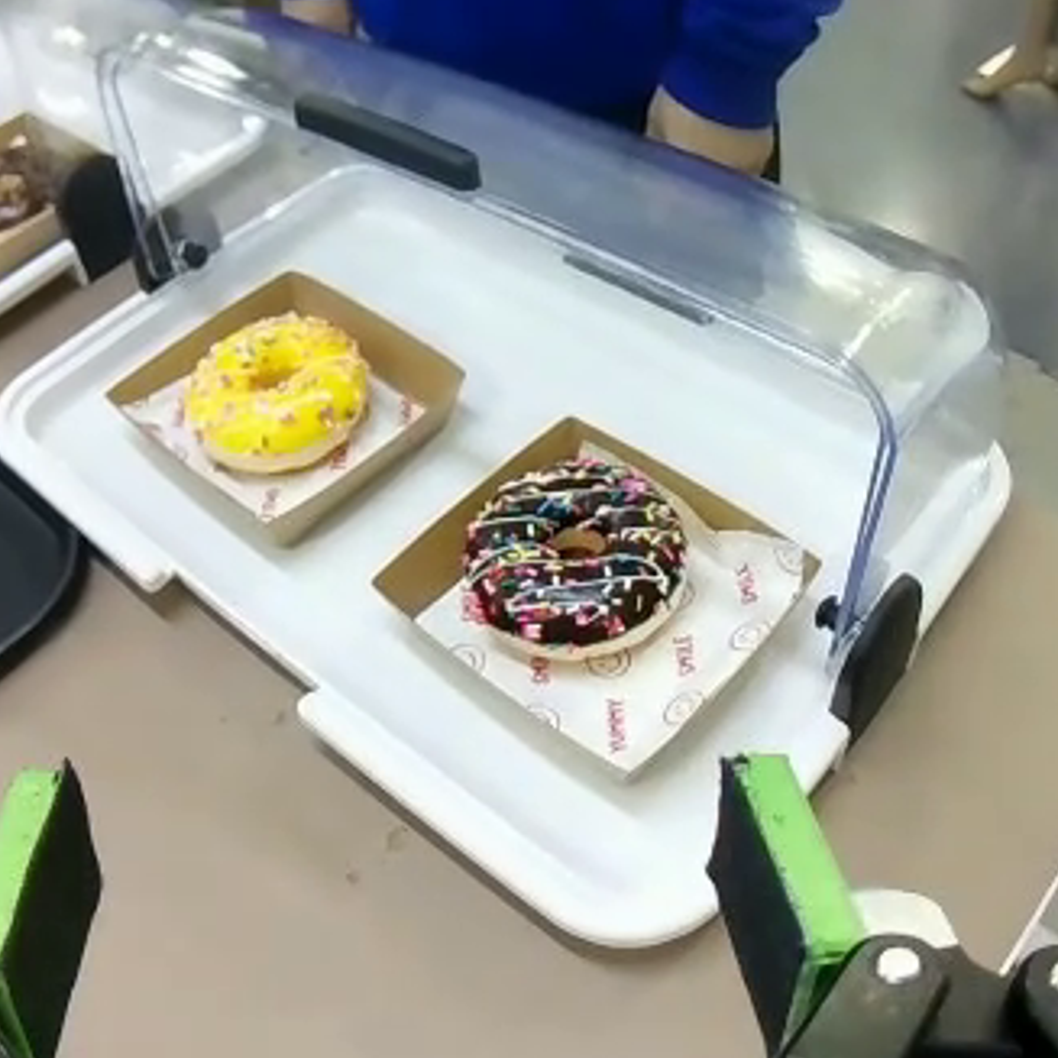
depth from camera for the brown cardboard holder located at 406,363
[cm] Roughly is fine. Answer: 59
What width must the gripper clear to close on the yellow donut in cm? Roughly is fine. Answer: 9
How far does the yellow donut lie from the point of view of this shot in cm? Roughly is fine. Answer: 57
